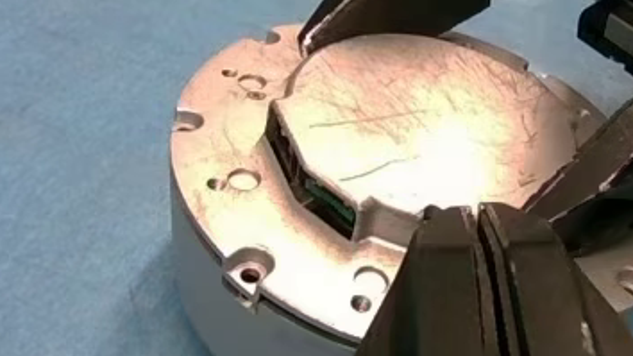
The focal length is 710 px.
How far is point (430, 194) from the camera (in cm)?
10.7
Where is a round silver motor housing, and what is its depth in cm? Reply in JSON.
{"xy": [312, 160], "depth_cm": 11.0}
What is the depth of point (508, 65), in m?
0.131
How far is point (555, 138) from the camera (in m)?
0.118
